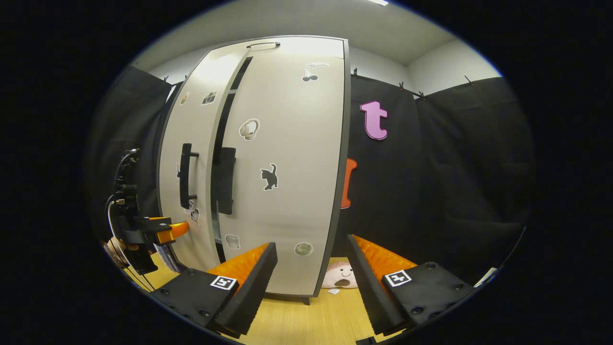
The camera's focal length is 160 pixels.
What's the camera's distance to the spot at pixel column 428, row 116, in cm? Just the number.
67.7
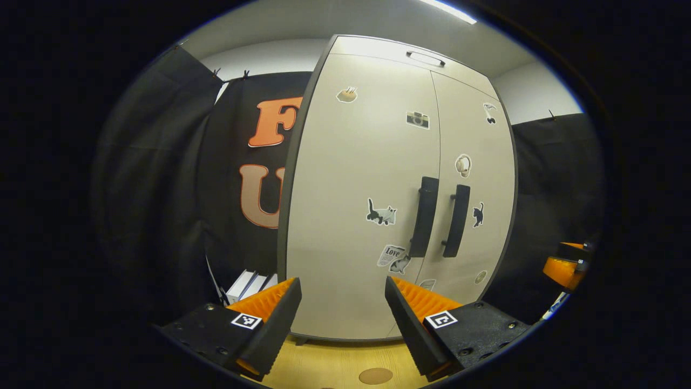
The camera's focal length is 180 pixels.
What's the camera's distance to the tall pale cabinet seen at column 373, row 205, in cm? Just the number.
31.5
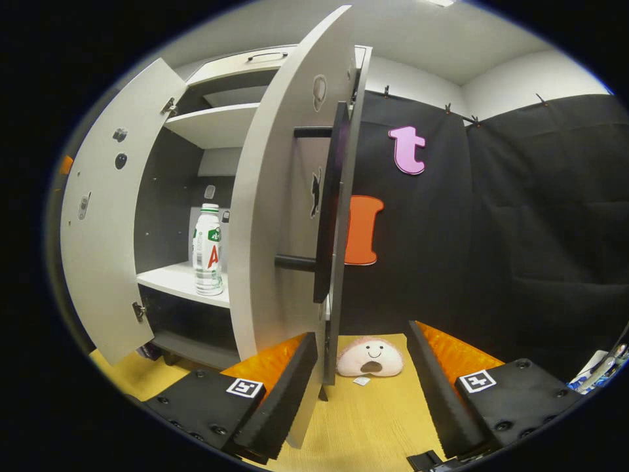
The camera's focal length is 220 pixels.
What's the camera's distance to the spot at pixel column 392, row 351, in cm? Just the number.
50.1
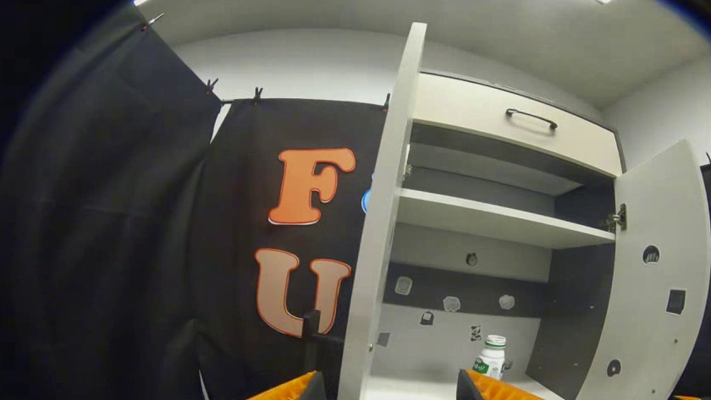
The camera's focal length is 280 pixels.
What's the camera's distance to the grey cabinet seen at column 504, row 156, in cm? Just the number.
53.0
